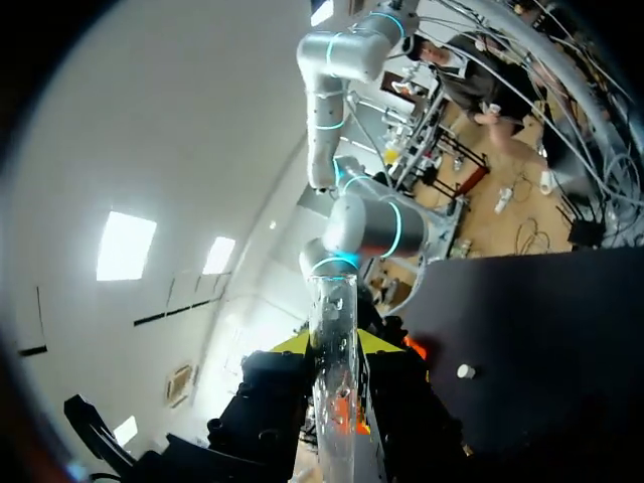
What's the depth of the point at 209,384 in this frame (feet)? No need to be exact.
About 14 ft.

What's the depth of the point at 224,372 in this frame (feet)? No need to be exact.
About 16 ft.

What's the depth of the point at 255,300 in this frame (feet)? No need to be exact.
About 17 ft.

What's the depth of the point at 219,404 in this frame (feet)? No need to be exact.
About 12 ft.

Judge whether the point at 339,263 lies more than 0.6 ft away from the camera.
Yes.

